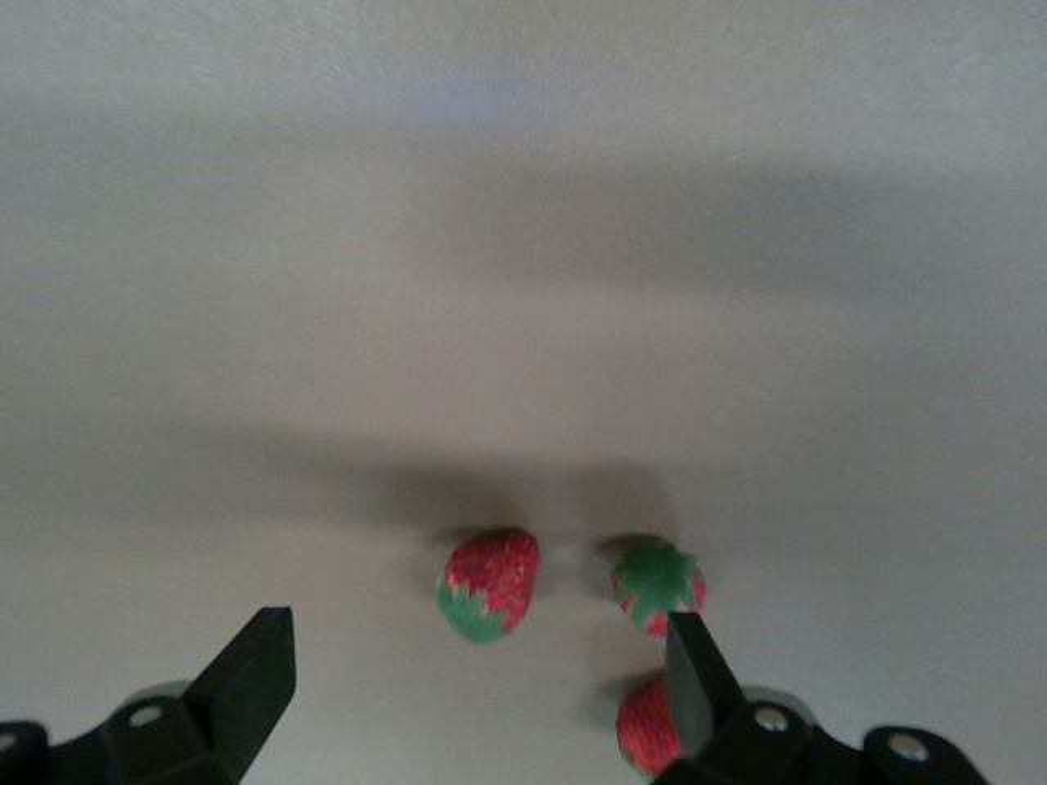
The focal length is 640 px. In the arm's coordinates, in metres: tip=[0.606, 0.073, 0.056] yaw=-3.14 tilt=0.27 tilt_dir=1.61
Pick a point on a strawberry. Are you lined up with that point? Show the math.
Strawberry: pixel (485, 587)
Where the gripper would land: (492, 501)
Error right in the image ≈ -0.002 m
Error up in the image ≈ -0.017 m
Image right, in the arm's axes = (cos(yaw), sin(yaw)) = (cos(-3.14), sin(-3.14)) = (-1.000, -0.002)
Image up, in the arm's axes = (-sin(yaw), cos(yaw)) = (0.002, -1.000)
Move = error right × image right + error up × image up = -0.002 × (-1.000, -0.002) + (-0.017) × (0.002, -1.000) = (0.002, 0.017) m
New position = tip + move = (0.606, 0.073) + (0.002, 0.017) = (0.608, 0.090) m
Length of the move = √(0.002² + 0.017²) = 0.017 m
Lined up (within 0.02 m)? 0.017 < 0.02, so yes
